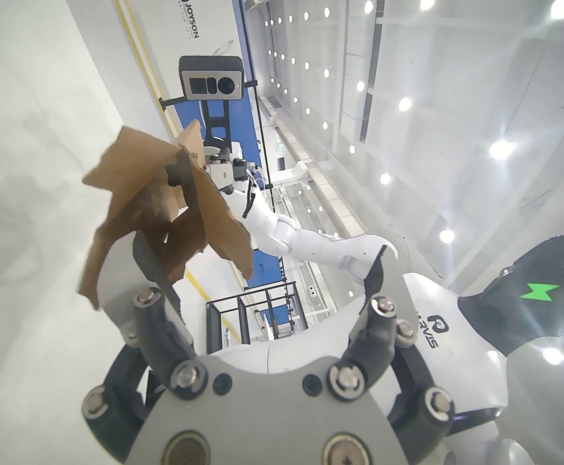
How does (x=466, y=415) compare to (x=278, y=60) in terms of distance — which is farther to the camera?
(x=278, y=60)

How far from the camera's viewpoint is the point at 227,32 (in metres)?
2.071

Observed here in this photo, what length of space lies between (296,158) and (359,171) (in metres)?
2.138

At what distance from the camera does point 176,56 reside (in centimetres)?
214.9

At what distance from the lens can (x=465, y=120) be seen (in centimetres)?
305.2

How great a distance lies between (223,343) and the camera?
2502 mm

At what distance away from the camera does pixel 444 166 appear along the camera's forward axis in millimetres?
3568

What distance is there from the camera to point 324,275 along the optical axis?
588.0 cm

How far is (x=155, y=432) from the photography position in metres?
0.046

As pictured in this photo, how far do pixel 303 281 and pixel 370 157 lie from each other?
3573 mm

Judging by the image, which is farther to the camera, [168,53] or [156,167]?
[168,53]

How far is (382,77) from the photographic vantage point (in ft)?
13.398

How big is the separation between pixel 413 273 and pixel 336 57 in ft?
20.799

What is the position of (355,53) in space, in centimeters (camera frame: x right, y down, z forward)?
(190.5, -404.9, 444.2)

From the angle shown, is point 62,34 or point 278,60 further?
point 278,60

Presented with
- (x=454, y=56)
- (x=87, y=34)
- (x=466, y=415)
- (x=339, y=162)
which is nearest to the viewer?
(x=466, y=415)

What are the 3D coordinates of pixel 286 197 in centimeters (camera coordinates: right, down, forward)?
(53.8, -125.6, 681.6)

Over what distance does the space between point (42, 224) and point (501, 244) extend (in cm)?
490.3

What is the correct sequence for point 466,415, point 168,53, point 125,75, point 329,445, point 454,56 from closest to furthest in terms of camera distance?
1. point 329,445
2. point 466,415
3. point 125,75
4. point 168,53
5. point 454,56

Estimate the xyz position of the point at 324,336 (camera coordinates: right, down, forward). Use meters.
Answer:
(0.118, 0.217, 0.451)

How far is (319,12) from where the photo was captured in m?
4.828

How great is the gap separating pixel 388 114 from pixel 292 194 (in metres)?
3.369

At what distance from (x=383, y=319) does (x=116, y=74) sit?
238.4 centimetres
